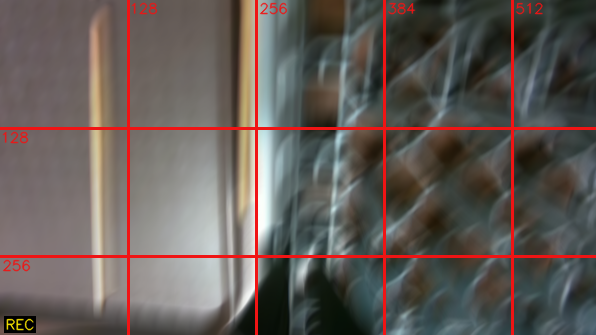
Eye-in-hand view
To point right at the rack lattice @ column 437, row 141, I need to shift 4 in to the right and 0 in up.
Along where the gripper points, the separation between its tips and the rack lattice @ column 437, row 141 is 5 in.
